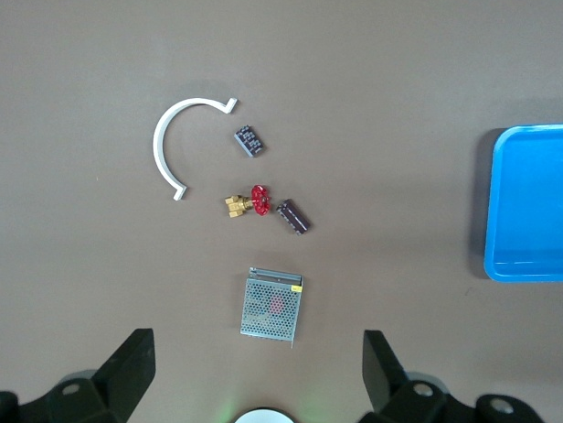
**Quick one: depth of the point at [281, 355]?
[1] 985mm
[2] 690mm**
2

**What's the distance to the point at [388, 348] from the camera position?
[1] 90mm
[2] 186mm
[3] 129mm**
3

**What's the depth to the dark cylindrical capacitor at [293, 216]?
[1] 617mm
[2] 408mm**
1

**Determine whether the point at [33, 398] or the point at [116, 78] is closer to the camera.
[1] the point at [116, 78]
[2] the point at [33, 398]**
1

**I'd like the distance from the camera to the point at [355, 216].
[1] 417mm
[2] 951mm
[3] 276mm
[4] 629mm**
4

